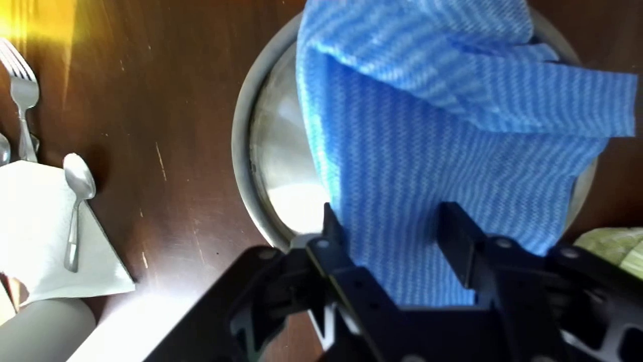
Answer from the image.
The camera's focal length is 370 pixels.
> What depth would a depth sensor at the camera report for the spot at (130, 180)?
Options: 36.0 centimetres | 54.6 centimetres
36.0 centimetres
> How far is the cloth at pixel (402, 161) from me, looking through this camera?
Options: 15.1 centimetres | 42.5 centimetres | 25.4 centimetres | 9.0 centimetres
15.1 centimetres
> is the napkin at pixel (44, 221) closer than 60 centimetres to the camera
Options: Yes | No
Yes
> Which one is farther, camera-wise: the spot at (191, 345) or the spot at (74, 97)?
Options: the spot at (74, 97) | the spot at (191, 345)
the spot at (74, 97)
> Find the depth of the spot at (606, 280).
Options: 10.4 centimetres | 6.0 centimetres
10.4 centimetres
> Is the spot at (41, 51) out past 81 centimetres from the camera?
Options: No | Yes
No
> Judging from the image, how far is the napkin at pixel (44, 221) from the spot at (46, 21)?
Options: 4.8 centimetres | 7.8 centimetres | 20.7 centimetres | 12.7 centimetres
20.7 centimetres
